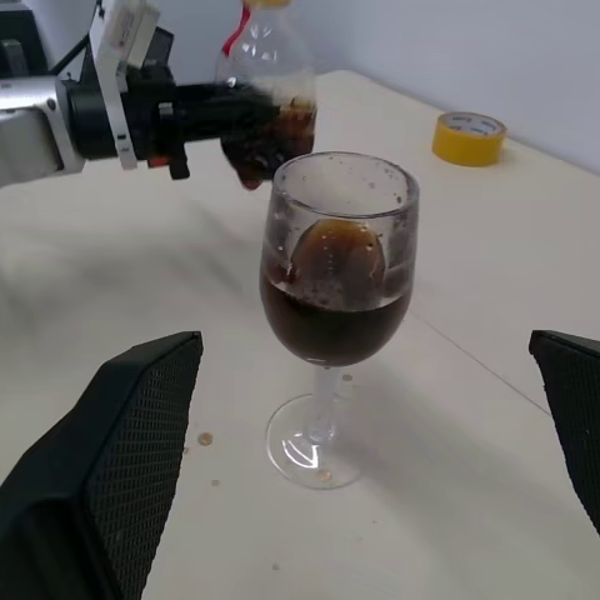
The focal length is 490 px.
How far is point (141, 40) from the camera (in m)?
0.288
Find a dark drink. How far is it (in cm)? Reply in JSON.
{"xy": [333, 320], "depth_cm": 19.8}
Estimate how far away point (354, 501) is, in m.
0.275
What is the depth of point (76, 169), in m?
0.328
